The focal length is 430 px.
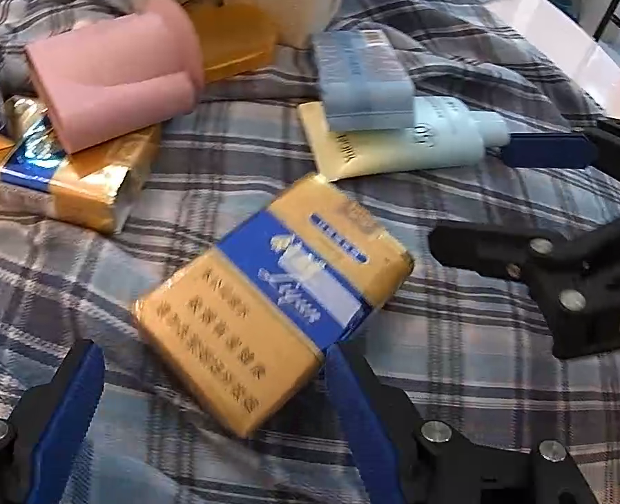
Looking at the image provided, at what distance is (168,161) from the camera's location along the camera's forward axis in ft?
0.57

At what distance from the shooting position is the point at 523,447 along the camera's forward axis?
14.3cm

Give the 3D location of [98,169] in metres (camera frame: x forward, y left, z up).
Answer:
(0.140, 0.077, 0.031)

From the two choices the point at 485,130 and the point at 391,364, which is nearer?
the point at 391,364

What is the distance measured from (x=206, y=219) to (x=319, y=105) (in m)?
0.09

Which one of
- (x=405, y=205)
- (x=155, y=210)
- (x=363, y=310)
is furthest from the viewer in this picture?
(x=405, y=205)

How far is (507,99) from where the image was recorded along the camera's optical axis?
0.832ft

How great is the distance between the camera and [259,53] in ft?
0.65

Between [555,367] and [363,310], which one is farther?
[555,367]

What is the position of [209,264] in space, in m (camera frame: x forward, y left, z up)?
(0.130, 0.031, -0.004)

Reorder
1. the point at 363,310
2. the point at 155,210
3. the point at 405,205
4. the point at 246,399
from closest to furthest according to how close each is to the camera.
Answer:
the point at 246,399 → the point at 363,310 → the point at 155,210 → the point at 405,205

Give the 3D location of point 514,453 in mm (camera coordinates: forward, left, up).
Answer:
(78, -47, -43)

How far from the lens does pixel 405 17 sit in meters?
0.26

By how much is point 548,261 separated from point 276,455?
10.3 cm

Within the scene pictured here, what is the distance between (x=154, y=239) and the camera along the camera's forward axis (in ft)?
0.50

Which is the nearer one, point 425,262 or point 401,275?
point 401,275

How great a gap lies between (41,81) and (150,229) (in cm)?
7.4

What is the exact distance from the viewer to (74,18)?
0.646 ft

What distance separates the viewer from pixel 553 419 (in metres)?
0.15

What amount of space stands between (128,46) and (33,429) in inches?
5.61

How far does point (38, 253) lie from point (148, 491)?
97 millimetres

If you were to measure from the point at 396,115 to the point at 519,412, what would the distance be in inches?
5.32

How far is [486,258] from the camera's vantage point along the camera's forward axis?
0.14 m
